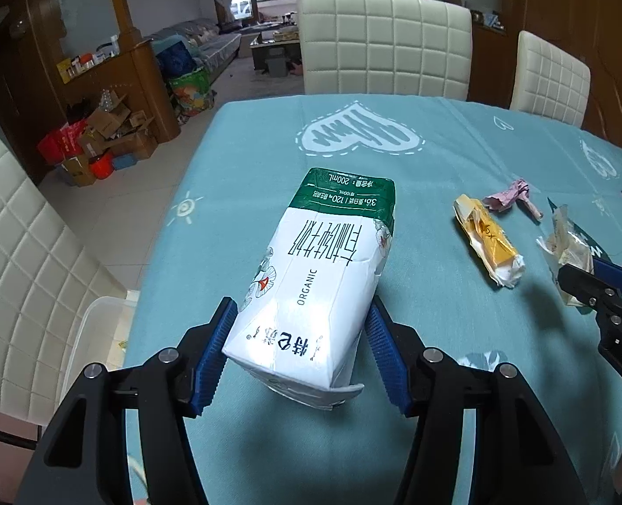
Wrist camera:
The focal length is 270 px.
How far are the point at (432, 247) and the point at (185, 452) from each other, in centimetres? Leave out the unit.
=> 22.6
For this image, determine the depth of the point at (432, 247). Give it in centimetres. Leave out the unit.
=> 22.0
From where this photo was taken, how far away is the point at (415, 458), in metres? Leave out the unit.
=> 0.043
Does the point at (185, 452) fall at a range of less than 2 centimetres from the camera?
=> Nope.
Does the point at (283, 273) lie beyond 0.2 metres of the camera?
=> Nope.
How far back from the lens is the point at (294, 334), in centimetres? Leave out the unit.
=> 9.0
